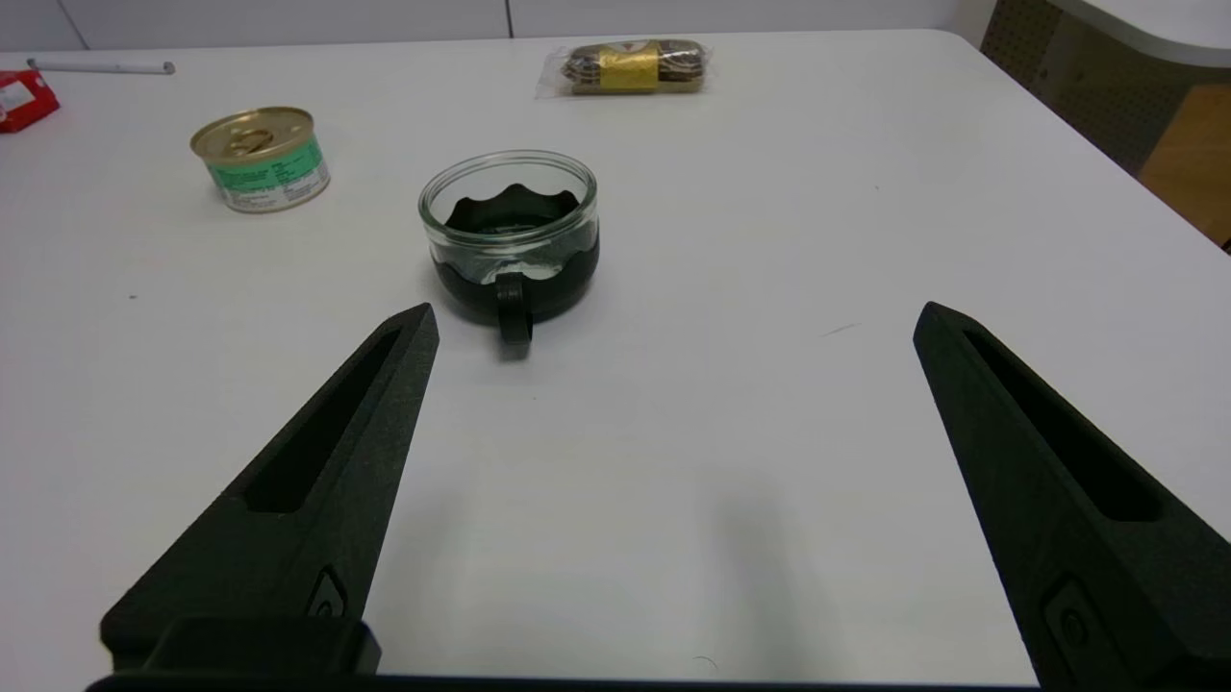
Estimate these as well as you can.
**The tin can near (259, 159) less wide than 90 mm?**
yes

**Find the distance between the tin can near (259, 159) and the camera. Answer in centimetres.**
37.3 cm

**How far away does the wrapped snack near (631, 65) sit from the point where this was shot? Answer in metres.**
0.510 m

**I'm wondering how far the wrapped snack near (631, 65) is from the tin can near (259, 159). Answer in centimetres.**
28.9 cm

